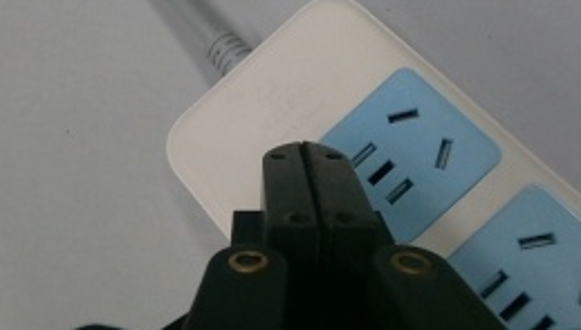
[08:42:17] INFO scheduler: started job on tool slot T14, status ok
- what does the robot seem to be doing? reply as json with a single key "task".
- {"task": "moving the gripper over a power strip, maybe to interact with it"}
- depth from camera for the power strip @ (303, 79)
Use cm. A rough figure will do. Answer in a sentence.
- I'd say 13 cm.
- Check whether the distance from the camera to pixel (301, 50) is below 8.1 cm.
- No
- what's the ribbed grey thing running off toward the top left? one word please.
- cable
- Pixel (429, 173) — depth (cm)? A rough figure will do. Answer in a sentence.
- Its depth is about 12 cm.
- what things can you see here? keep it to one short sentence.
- a white and blue power strip with a grey cable, a black gripper, and a plain grey surface.
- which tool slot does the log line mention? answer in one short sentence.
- the log line mentions tool slot T14.
